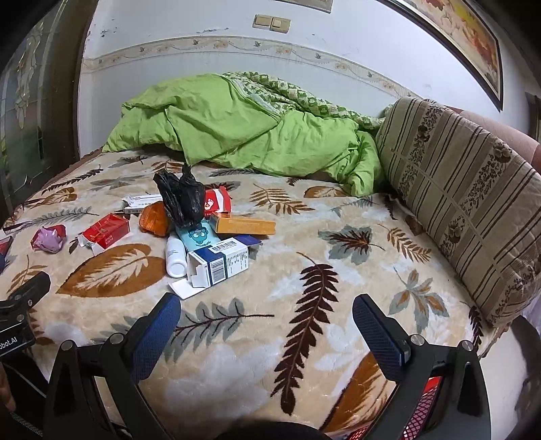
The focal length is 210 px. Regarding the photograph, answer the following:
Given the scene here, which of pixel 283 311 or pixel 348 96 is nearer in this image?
pixel 283 311

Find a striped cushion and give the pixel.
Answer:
[466, 196]

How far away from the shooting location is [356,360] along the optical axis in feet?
0.63

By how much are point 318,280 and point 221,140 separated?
1.686 feet

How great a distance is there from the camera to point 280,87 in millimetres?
721

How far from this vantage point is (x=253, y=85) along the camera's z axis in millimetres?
654

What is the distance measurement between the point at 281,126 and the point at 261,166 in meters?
0.17

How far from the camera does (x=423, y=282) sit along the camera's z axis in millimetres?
323

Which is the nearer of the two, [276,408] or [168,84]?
[276,408]

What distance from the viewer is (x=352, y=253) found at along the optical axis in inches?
14.59

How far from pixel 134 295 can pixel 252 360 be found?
0.16 m

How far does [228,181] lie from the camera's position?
1.822 feet

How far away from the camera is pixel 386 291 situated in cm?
29.1

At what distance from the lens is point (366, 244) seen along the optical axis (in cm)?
40.4

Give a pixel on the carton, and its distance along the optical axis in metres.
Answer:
(219, 262), 0.255 metres

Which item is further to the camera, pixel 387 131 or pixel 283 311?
pixel 387 131

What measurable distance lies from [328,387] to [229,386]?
0.10 m

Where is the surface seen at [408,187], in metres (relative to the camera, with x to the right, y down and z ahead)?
(0.469, -0.153, 0.558)

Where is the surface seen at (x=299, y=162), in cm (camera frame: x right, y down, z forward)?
(10.7, -23.4, 65.2)
